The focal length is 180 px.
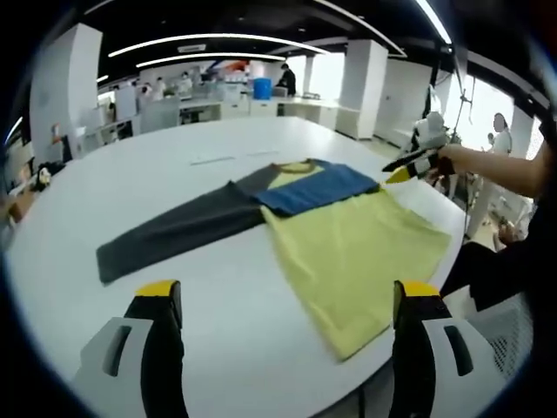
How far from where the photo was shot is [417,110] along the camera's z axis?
3222 mm

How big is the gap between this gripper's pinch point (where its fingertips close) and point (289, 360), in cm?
10.7

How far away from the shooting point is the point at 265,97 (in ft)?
7.833

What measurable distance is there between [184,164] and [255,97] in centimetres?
243.8

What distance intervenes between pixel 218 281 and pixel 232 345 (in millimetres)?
84

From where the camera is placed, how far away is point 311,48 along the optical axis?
4.306 metres

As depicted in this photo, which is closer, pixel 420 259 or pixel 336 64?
pixel 420 259

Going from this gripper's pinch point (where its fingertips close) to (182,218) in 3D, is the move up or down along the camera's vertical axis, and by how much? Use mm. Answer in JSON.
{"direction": "up", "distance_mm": 28}

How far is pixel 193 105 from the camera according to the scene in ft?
6.042

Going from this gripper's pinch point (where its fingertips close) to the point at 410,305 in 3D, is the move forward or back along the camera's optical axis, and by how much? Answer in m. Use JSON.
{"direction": "back", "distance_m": 0.058}

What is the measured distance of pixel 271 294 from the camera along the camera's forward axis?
0.202 m

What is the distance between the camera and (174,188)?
358mm

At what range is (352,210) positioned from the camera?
14.00 inches

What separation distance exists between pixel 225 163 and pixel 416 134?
48.1cm

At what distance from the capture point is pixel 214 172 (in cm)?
42.8

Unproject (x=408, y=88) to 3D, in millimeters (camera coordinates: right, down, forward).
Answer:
(3075, -2926, 3184)

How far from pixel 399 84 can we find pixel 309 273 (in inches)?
209.20

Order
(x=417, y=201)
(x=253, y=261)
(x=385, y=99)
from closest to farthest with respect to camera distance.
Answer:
(x=253, y=261)
(x=417, y=201)
(x=385, y=99)

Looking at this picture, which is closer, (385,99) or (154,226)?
(154,226)

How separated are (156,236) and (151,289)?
0.212 meters

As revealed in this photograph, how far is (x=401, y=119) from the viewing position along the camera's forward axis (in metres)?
3.675

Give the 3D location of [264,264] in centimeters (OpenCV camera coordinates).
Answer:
(-3.0, 7.9, 23.7)

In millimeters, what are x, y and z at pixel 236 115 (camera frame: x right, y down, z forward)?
(-647, -1159, 2138)

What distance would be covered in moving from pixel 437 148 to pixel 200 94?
164.34 inches

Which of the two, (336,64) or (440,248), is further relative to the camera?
(336,64)

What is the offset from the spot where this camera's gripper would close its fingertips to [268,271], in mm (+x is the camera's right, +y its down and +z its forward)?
(-20, 36, 105)

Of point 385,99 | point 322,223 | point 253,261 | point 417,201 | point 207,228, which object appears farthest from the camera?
point 385,99
